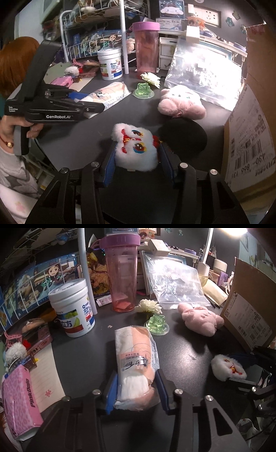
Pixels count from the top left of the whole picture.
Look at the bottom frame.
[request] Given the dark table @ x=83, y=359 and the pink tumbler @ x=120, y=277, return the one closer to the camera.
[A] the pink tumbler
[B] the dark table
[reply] B
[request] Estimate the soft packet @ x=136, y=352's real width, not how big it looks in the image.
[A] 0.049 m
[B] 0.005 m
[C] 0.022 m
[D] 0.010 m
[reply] A
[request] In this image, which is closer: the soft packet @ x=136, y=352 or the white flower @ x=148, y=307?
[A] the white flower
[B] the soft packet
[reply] B
